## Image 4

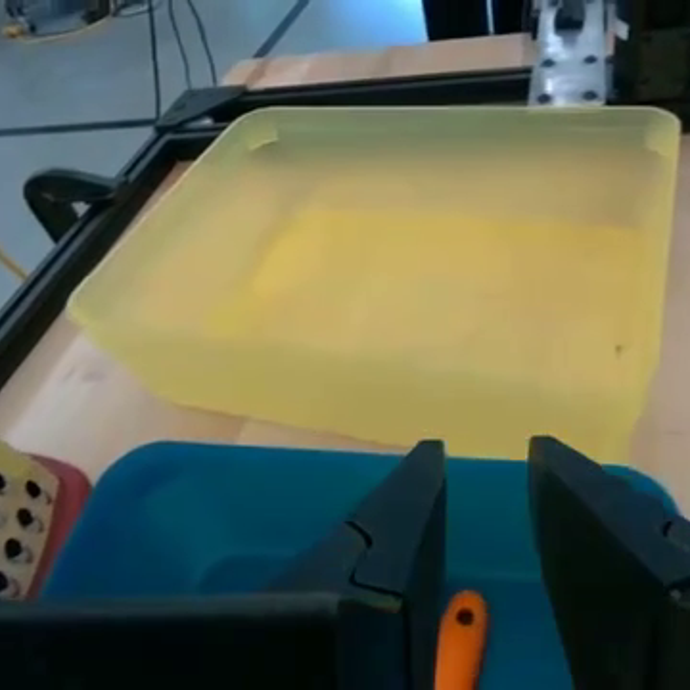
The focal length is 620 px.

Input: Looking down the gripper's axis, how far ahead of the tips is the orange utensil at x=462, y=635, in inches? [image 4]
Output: 3 in
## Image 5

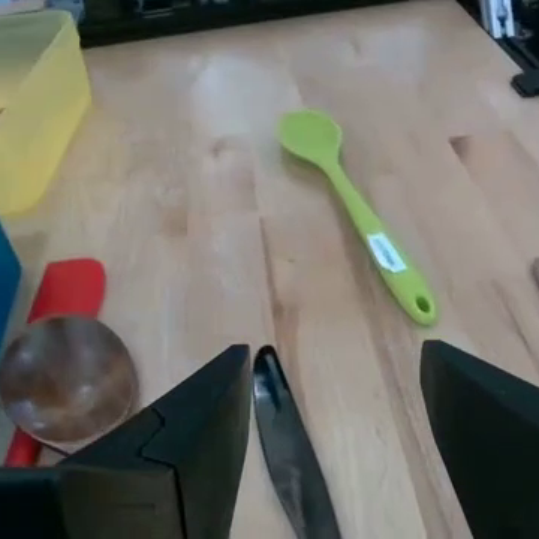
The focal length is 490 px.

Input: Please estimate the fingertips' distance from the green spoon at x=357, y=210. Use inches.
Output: 7 in
